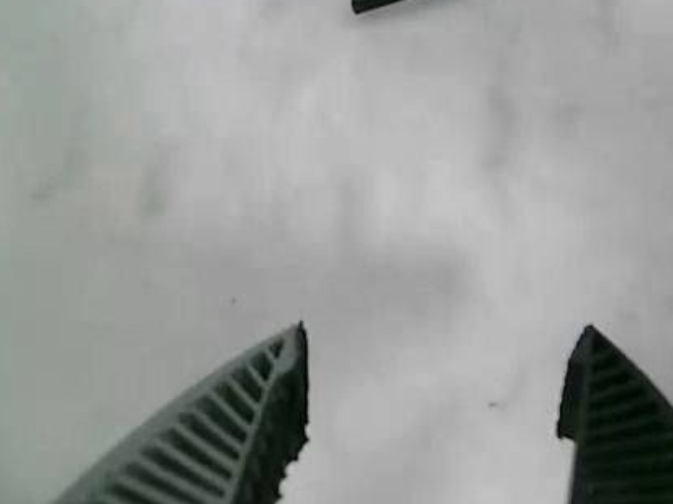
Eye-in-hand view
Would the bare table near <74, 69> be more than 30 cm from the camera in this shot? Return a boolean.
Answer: False
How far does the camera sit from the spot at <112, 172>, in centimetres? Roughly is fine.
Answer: 17
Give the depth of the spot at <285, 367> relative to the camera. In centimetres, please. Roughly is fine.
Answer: 11
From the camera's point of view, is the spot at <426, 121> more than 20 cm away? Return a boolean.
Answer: False
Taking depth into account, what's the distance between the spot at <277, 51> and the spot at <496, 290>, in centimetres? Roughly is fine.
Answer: 7
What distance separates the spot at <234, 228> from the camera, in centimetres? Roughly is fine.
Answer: 17
